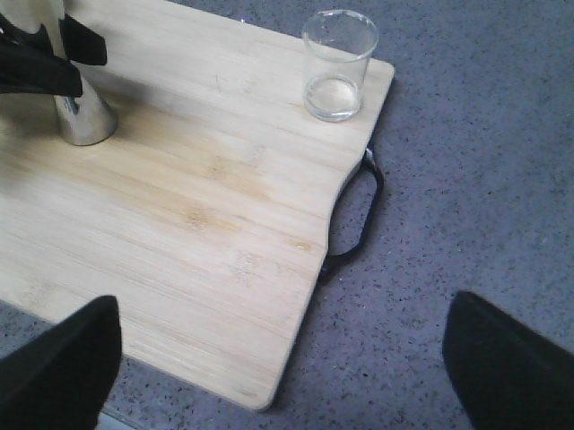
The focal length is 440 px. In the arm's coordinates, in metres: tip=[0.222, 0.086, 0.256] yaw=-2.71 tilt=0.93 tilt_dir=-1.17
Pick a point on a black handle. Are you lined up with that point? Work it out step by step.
Black handle: pixel (334, 262)
Where the gripper would land if lowered straight down: (282, 408)
Offset right in the picture ≈ 0.034 m
Offset up in the picture ≈ 0.080 m
Picture right, in the arm's axes = (cos(yaw), sin(yaw)) = (cos(-2.71), sin(-2.71)) = (-0.908, -0.418)
Picture up, in the arm's axes = (-sin(yaw), cos(yaw)) = (0.418, -0.908)
Move = offset right * picture right + offset up * picture up = 0.034 * (-0.908, -0.418) + 0.080 * (0.418, -0.908) = (0.003, -0.087) m
Target = tip + move = (0.222, 0.086) + (0.003, -0.087) = (0.225, -0.001) m
Length of the move = sqrt(0.003^2 + (-0.087)^2) = 0.087 m
Lined up (within 0.02 m)? 0.087 >= 0.02, so no
